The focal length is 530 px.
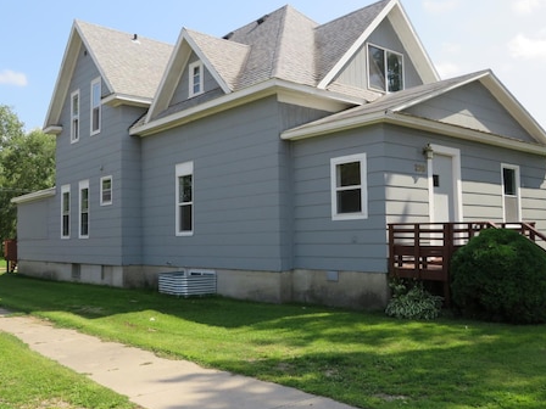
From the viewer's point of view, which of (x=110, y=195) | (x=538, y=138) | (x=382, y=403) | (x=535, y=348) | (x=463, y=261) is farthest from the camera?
(x=110, y=195)

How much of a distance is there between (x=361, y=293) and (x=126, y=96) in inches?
380

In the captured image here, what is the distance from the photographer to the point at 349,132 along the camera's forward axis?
10.8 m

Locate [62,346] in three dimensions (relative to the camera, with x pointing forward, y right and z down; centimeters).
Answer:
(792, -313, 211)

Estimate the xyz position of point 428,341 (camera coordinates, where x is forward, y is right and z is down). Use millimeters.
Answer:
(7302, 2168, 1912)

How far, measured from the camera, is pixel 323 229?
1116 cm

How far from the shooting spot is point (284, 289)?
37.6ft

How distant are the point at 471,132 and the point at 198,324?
7235 millimetres

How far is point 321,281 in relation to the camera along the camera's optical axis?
1119 cm

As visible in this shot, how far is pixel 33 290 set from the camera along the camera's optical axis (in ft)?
53.1

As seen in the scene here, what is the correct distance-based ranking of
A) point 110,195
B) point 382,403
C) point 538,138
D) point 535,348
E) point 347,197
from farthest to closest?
point 110,195 > point 538,138 > point 347,197 > point 535,348 > point 382,403

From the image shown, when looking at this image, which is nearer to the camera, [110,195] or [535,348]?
[535,348]

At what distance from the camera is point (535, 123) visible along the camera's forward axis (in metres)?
13.7

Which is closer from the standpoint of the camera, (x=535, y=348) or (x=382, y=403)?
(x=382, y=403)

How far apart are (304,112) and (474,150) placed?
4.15 metres

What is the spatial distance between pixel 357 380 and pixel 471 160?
27.1ft

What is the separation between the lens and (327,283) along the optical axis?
11070 mm

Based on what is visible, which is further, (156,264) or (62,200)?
(62,200)

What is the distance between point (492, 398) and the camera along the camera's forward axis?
4713 mm

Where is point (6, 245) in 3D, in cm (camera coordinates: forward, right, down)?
(2455, -1223, 188)

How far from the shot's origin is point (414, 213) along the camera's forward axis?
10.7 meters

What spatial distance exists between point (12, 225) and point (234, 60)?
3580cm

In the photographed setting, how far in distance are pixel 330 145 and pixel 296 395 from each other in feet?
22.3
